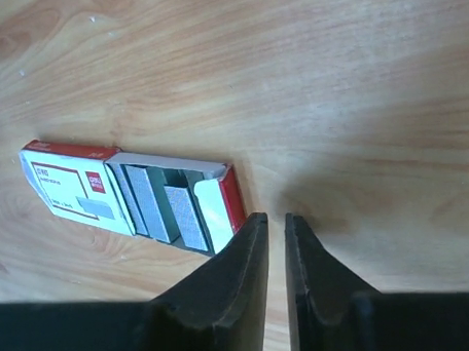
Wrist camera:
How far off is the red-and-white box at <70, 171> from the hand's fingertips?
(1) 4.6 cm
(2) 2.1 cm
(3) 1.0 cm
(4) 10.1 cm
(4) 10.1 cm

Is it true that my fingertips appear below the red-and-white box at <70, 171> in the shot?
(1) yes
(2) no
(1) yes

